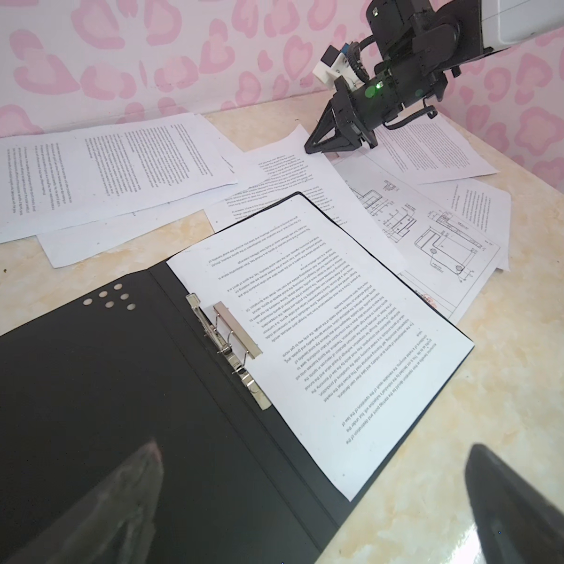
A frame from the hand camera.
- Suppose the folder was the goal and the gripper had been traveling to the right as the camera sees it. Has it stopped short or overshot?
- overshot
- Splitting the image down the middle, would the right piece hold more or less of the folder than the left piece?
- less
